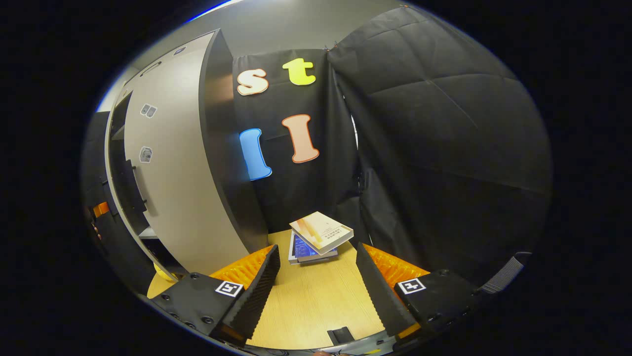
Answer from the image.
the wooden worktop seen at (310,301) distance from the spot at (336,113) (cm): 109.0
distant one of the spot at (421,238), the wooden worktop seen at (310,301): spot at (421,238)
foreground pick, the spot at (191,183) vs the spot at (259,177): spot at (191,183)
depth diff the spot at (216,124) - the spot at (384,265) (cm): 23.8
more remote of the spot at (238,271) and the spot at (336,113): spot at (336,113)
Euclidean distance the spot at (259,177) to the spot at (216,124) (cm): 48.8
